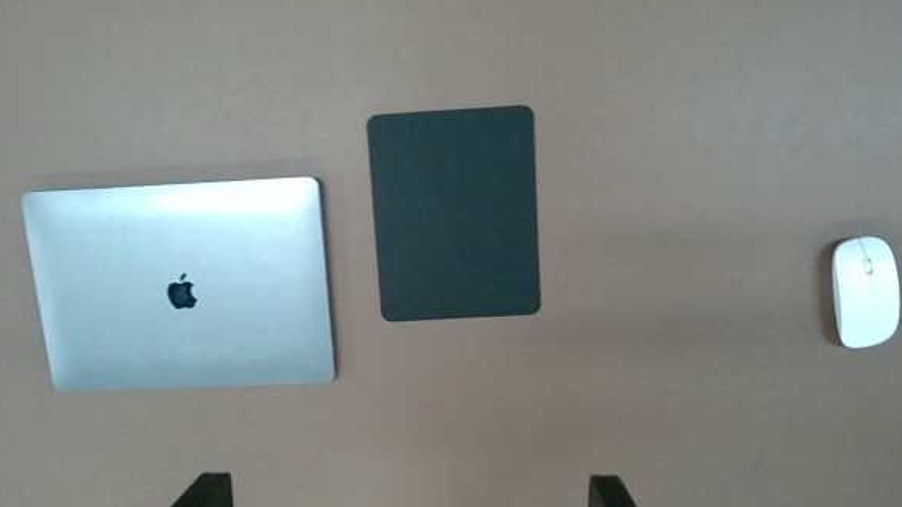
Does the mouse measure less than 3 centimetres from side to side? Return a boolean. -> False
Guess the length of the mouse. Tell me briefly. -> Approximately 11.2 centimetres.
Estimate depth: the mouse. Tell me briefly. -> It's roughly 58.7 centimetres from the lens.
